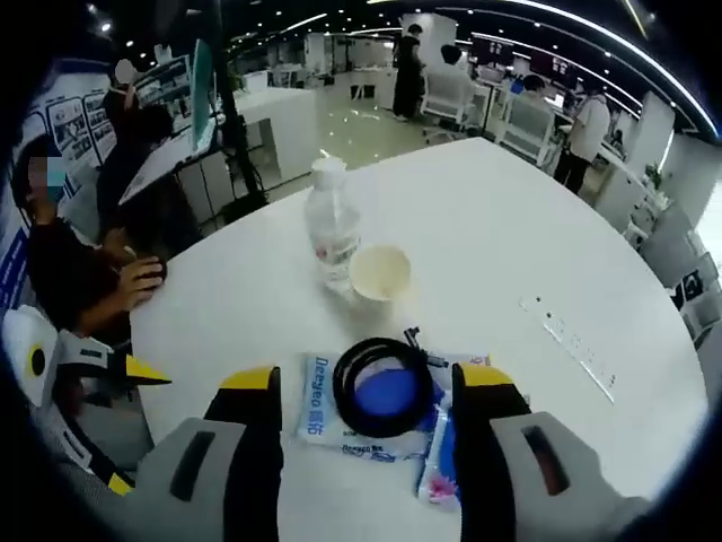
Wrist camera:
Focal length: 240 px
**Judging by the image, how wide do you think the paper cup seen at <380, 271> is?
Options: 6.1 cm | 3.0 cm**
6.1 cm

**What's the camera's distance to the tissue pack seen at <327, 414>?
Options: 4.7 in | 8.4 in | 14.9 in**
8.4 in

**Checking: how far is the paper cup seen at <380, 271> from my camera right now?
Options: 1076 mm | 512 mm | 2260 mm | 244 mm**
244 mm

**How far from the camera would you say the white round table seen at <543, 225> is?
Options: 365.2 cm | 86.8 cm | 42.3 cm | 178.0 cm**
42.3 cm

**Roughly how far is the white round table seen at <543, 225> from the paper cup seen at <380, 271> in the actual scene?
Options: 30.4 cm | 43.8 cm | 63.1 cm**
43.8 cm

